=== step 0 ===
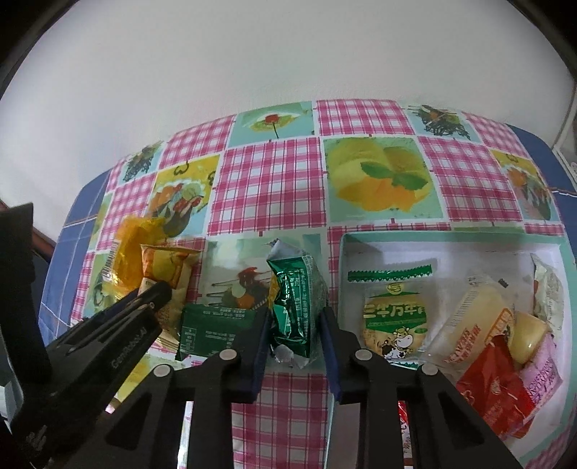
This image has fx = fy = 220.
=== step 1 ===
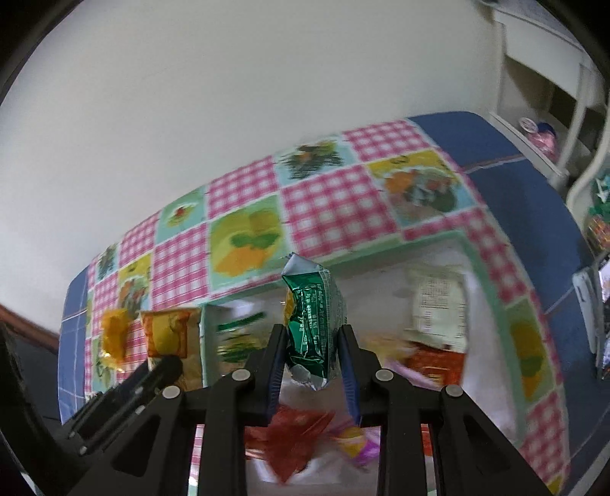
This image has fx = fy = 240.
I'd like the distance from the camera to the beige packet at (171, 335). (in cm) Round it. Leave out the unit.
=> 15
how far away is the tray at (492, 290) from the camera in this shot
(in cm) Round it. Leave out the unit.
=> 17
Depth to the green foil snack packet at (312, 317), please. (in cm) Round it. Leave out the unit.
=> 11
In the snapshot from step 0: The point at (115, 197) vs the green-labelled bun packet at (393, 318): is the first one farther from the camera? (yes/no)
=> Yes.
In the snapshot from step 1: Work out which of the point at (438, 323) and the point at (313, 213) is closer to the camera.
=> point at (438, 323)
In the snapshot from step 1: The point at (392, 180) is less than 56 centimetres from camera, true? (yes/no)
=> Yes.
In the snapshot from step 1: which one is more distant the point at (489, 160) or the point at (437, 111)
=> point at (437, 111)
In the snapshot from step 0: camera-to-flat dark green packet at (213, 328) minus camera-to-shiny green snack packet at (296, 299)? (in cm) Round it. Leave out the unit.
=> 5
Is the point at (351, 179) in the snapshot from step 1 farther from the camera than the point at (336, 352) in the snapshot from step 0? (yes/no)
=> Yes.
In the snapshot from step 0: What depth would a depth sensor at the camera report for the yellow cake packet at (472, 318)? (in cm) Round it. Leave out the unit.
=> 10
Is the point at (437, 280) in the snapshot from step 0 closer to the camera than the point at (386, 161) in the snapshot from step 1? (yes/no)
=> Yes.
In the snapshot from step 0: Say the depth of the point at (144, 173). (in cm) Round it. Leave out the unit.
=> 29
